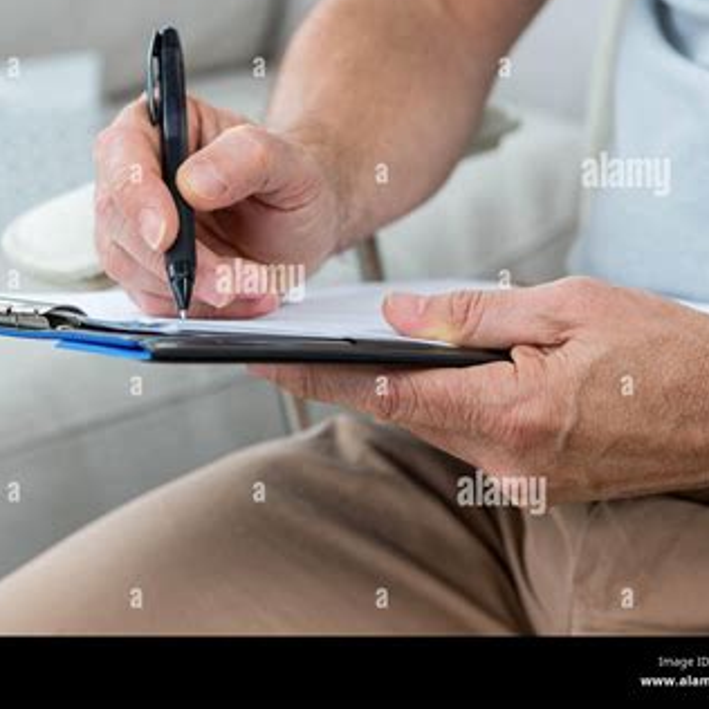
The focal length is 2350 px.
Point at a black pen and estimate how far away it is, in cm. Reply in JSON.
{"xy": [173, 153], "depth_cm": 110.0}
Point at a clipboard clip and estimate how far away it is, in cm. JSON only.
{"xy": [1, 310], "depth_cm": 101.7}
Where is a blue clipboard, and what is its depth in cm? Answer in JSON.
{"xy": [187, 339], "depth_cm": 95.2}
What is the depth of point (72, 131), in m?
1.851
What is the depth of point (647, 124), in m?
1.246
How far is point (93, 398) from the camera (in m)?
1.597
